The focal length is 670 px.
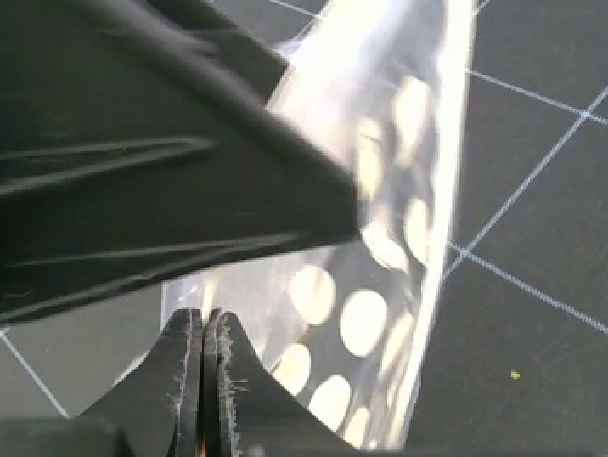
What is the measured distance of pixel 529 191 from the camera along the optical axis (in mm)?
377

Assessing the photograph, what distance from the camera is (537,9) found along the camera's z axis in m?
0.448

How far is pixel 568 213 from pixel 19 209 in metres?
0.313

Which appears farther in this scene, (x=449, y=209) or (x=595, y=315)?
(x=449, y=209)

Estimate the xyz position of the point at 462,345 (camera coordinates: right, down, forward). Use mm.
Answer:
(77, 58, 339)

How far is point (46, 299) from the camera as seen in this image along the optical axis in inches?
4.53

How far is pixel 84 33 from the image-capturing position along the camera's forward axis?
10.1 cm

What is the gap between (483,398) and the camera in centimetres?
32.3

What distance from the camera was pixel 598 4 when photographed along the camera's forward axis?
0.436 m

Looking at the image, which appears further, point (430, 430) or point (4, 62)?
point (430, 430)

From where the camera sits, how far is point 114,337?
398mm

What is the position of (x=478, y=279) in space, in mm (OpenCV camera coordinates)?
(88, 27, 356)

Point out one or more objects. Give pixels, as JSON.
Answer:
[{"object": "bag", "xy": [393, 203]}]

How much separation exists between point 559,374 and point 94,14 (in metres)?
0.285

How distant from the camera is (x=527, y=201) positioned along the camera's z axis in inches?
14.73

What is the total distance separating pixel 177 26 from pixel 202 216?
0.071 metres

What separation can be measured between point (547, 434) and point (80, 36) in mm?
278

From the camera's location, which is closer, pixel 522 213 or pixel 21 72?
pixel 21 72
